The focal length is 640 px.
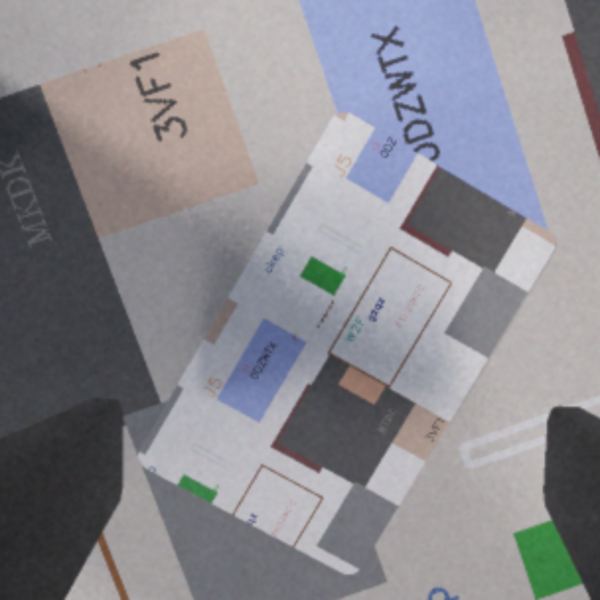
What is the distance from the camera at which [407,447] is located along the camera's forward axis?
0.466 feet

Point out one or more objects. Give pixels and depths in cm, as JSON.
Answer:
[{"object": "card", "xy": [346, 344], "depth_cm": 13.8}]

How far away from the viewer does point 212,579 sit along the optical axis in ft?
0.500

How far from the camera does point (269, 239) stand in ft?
0.440

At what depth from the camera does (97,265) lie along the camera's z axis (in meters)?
0.138

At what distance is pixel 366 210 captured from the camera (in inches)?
5.17

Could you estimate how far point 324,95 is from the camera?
5.02 inches
